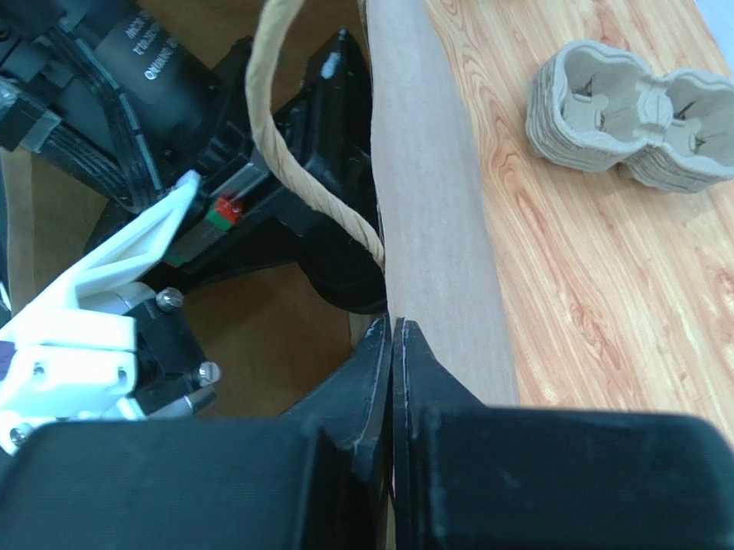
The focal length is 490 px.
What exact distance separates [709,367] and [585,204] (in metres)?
0.223

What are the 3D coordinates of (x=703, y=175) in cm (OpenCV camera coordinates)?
(31.7, -9.4, 44.5)

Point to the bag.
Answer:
(432, 229)

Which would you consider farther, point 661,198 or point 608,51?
point 661,198

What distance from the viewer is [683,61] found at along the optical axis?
572mm

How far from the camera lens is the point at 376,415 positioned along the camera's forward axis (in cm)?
8.0

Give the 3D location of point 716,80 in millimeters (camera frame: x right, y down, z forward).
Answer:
(340, -189, 456)

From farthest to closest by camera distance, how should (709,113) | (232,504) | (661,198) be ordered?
(661,198)
(709,113)
(232,504)

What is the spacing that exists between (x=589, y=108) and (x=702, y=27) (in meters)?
0.262

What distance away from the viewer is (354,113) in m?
0.186

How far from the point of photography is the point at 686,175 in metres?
0.450

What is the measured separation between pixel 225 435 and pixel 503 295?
47.1 cm

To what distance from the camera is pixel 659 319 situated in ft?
1.670

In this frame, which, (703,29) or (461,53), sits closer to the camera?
(461,53)

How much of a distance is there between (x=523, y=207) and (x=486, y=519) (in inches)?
19.88

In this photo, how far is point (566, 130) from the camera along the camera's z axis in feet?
1.391

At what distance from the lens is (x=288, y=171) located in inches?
5.44

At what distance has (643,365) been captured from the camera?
1.631 feet
